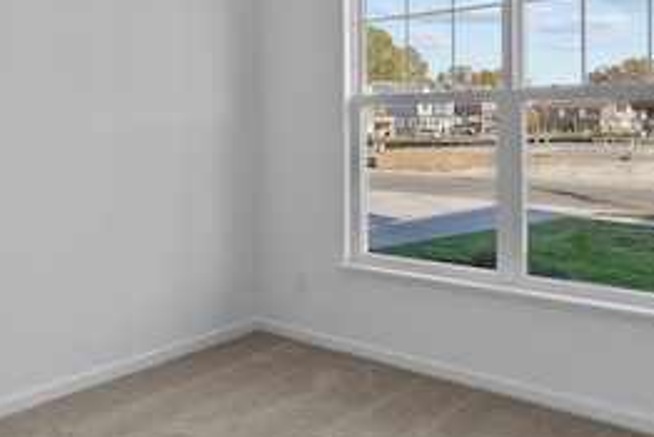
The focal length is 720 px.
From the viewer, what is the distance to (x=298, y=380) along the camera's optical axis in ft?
11.8

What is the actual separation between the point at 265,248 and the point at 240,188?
398 mm

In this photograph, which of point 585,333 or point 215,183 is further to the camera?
point 215,183

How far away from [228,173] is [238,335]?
0.94 meters

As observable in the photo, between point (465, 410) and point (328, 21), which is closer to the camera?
point (465, 410)

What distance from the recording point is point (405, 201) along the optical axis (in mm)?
3914

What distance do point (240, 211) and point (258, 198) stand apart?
0.50ft

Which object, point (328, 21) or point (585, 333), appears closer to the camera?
point (585, 333)

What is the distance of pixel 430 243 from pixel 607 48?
1345 mm

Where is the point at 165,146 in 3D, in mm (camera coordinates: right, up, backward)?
(-855, 395, -3762)

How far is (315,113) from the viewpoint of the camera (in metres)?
3.99

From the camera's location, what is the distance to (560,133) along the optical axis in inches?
129

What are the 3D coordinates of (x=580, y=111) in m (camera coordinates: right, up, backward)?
(1.13, 0.49, -3.20)

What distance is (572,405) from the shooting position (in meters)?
3.22

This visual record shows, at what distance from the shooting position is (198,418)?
3.17 m

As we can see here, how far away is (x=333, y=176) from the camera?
13.0ft

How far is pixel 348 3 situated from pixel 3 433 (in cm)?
260

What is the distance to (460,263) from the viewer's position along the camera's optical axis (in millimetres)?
3636

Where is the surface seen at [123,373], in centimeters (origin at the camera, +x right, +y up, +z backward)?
(-101, -74, -366)

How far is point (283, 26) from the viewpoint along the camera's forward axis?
13.4ft

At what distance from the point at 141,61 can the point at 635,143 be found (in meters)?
2.37
